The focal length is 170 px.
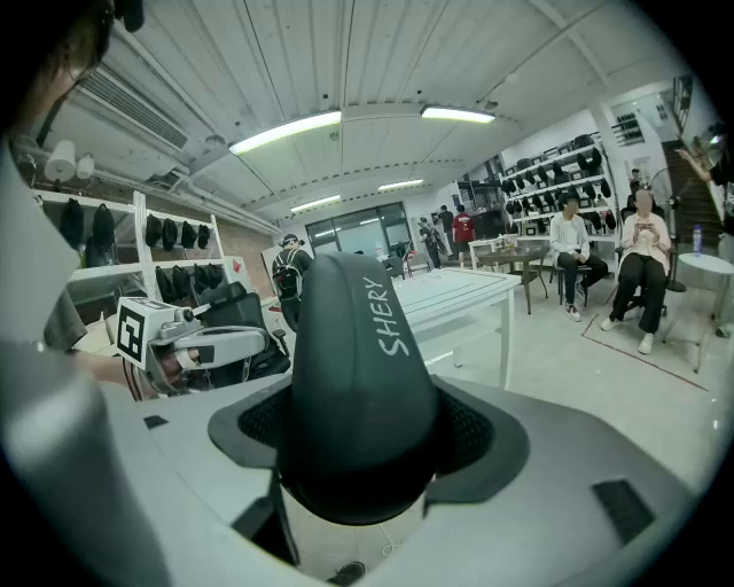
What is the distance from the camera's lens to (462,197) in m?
5.346

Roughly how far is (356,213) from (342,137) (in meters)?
3.034

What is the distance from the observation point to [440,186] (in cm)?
509.2

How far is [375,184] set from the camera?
435.3 centimetres

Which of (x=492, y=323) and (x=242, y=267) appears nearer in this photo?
(x=492, y=323)

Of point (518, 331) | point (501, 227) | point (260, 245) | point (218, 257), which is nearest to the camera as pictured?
point (518, 331)

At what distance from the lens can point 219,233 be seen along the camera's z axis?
240.8cm

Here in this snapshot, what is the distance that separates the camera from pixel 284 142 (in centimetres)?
184.2

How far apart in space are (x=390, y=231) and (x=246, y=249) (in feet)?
13.648

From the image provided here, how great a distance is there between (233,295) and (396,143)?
3.517 m

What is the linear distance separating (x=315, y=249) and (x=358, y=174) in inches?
100.89

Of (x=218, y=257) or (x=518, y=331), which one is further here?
(x=218, y=257)

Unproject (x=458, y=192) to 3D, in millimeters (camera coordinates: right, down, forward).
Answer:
(3245, -3516, 5257)

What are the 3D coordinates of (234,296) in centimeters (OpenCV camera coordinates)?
(-119.7, 5.3, 133.7)

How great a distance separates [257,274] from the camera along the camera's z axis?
3.535 metres

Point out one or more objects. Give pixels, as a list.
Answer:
- case (356, 378)

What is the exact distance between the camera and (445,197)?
5359 millimetres

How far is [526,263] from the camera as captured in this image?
1416mm
